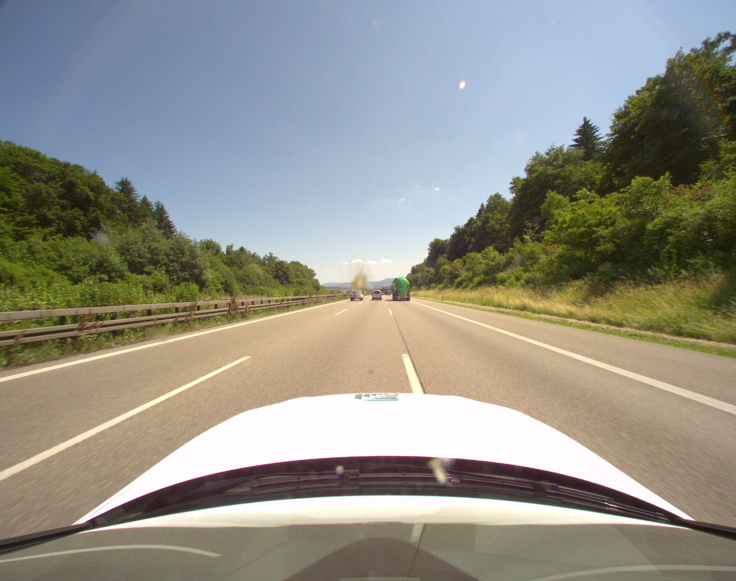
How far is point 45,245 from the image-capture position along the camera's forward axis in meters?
34.1

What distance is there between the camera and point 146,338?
895cm

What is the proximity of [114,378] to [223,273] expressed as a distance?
6474 centimetres

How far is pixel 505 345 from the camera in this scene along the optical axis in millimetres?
7379

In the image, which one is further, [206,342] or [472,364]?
[206,342]

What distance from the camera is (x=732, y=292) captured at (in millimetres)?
9499

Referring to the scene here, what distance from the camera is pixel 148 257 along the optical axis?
43.8 metres

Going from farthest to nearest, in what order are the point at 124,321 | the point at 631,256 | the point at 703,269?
the point at 631,256 > the point at 703,269 > the point at 124,321

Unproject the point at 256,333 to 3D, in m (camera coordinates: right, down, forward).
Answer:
(-4.23, 1.61, 10.03)

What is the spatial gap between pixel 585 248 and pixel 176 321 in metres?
27.4

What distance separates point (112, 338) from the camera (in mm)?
8107

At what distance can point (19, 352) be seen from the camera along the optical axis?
21.0 feet

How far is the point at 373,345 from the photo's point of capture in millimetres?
7545

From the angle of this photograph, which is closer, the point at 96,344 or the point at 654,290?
the point at 96,344

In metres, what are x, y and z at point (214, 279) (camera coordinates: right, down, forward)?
(-34.73, -2.04, 60.16)

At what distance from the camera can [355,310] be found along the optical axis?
22.0 m

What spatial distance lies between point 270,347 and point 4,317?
18.4 feet

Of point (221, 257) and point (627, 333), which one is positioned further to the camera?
point (221, 257)

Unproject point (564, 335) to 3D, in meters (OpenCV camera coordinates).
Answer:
(6.19, 1.48, 8.91)

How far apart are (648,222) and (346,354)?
18.2 metres

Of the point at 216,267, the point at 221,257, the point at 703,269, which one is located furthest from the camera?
the point at 221,257

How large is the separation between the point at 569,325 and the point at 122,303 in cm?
1651

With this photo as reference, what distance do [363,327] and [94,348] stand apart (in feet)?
26.6
